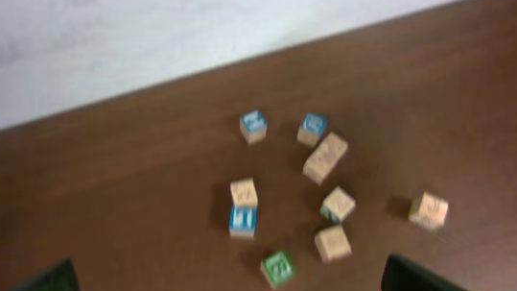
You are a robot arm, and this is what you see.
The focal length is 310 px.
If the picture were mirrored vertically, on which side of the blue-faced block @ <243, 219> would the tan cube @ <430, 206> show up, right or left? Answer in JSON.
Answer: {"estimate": "right"}
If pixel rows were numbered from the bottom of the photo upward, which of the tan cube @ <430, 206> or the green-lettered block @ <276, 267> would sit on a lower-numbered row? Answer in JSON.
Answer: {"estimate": "the green-lettered block"}
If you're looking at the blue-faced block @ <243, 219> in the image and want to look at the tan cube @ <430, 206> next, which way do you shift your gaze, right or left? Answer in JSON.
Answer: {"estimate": "right"}
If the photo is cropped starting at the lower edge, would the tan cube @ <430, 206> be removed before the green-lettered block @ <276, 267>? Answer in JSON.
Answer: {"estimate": "no"}
